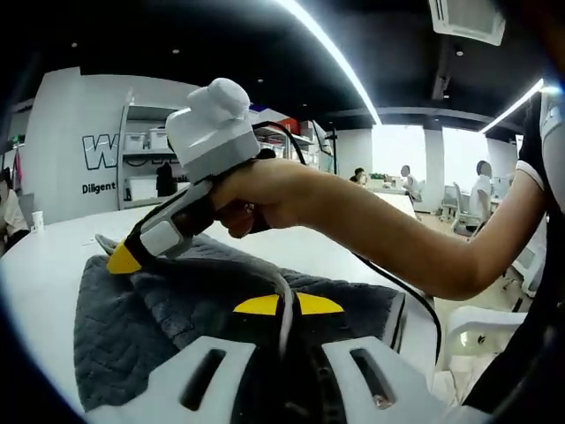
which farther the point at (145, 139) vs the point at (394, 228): The point at (145, 139).
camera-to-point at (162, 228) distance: 11.9 centimeters.
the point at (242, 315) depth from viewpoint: 7.7 centimeters.
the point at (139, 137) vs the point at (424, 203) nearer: The point at (139, 137).
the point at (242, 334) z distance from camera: 6.3 centimeters.
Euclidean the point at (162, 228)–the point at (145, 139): 238.3 centimeters.
